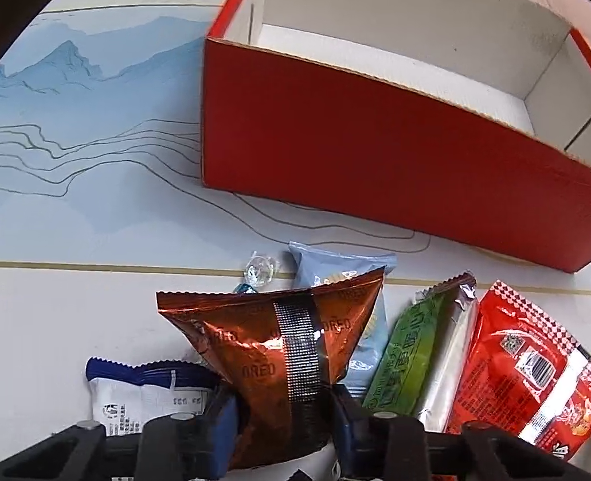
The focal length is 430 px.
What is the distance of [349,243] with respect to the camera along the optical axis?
10.18 inches

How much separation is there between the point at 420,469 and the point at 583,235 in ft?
0.789

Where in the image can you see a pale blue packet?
[340, 267]

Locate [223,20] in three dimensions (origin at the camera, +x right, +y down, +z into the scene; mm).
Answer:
(-33, -106, 184)

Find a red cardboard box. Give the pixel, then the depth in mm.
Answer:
(403, 152), 209 mm

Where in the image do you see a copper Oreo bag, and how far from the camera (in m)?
(282, 359), 0.132 m

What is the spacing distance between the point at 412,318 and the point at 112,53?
313 mm

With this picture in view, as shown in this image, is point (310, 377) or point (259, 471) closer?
point (310, 377)

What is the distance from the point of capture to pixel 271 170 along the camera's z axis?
23.9 centimetres

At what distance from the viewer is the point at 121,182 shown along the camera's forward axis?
253mm

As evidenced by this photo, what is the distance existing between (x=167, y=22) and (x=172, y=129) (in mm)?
151

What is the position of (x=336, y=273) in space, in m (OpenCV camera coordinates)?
(0.021, 0.017, 0.224)

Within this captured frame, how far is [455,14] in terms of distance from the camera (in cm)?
33.0

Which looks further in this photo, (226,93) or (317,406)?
(226,93)

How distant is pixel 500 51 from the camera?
0.350 meters

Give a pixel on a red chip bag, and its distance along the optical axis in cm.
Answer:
(529,376), 17.8 cm

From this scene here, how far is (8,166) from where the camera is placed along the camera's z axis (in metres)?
0.246

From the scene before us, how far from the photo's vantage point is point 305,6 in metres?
0.347

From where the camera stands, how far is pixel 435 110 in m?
0.180

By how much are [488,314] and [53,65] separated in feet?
1.217

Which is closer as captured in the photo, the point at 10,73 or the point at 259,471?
the point at 259,471
